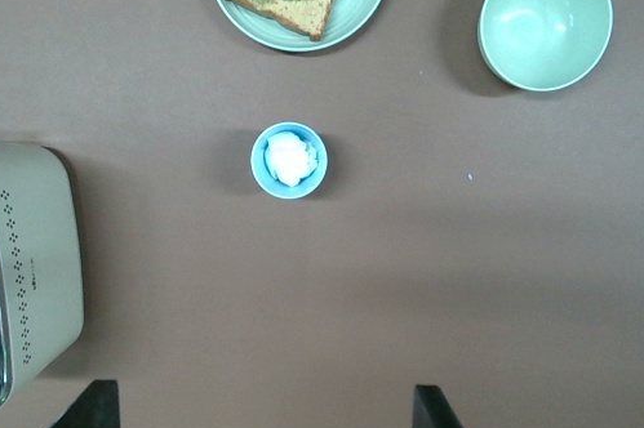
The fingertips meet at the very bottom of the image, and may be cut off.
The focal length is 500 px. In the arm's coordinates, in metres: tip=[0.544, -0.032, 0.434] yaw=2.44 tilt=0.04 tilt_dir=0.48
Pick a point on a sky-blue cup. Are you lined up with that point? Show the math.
Sky-blue cup: pixel (270, 184)
Spot straight below the gripper: (295, 231)
Offset right in the image ≈ -0.025 m
Offset up in the image ≈ 0.057 m
Image right, in the arm's axes = (cos(yaw), sin(yaw)) = (cos(2.44), sin(2.44)) = (-0.764, 0.645)
Image up, in the arm's axes = (-sin(yaw), cos(yaw)) = (-0.645, -0.764)
Move = offset right · image right + offset up · image up = -0.025 · (-0.764, 0.645) + 0.057 · (-0.645, -0.764) = (-0.018, -0.060) m
Target = tip + move = (0.544, -0.032) + (-0.018, -0.060) = (0.526, -0.092) m
Distance to move = √((-0.018)² + (-0.060)²) = 0.063 m
Lined up (within 0.02 m)? 0.063 ≥ 0.02, so no
